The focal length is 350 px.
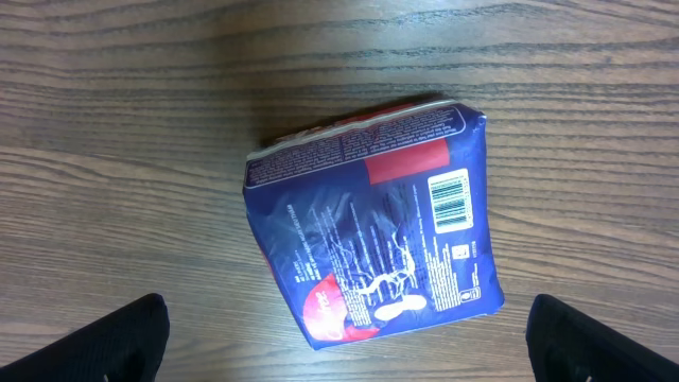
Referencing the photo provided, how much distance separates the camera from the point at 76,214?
23.3cm

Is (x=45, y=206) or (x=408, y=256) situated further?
(x=45, y=206)

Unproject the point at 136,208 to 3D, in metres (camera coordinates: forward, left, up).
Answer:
(0.231, 0.138, -0.011)

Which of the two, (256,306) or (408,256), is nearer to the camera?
(408,256)

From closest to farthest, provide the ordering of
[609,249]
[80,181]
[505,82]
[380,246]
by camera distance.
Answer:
[380,246] < [505,82] < [80,181] < [609,249]

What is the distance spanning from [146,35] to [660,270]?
38.3 cm

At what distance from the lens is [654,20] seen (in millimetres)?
180

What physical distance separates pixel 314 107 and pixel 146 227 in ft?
0.479

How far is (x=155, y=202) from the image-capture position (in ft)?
0.752

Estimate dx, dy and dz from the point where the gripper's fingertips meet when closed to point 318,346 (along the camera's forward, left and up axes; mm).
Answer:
(119, 13, -63)

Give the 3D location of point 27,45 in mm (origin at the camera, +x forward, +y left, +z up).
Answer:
(183, 168, 79)

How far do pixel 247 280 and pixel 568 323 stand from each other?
225 millimetres

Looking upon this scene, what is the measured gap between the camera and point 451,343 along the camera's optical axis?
29.7cm

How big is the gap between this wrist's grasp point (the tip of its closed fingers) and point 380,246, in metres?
0.082

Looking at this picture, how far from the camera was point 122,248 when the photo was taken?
24.7 cm

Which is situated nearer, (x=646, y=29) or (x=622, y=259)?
(x=646, y=29)

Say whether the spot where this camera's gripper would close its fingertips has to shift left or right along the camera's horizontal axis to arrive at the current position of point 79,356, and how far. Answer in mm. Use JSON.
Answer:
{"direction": "left", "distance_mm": 47}

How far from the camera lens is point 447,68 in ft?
0.624

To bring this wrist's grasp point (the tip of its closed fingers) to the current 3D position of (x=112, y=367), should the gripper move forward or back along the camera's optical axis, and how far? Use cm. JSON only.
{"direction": "back", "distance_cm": 2.4}

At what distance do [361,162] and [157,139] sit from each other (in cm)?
13.2

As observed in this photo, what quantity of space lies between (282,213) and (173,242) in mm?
123

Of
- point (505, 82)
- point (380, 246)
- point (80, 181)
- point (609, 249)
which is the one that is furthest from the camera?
point (609, 249)

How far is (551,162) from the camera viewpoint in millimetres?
218

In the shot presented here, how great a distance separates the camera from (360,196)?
161 mm

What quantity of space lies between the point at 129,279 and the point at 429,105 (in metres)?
0.249

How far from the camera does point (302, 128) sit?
8.09 inches

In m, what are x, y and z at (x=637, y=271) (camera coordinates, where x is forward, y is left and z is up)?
(0.261, -0.227, -0.061)
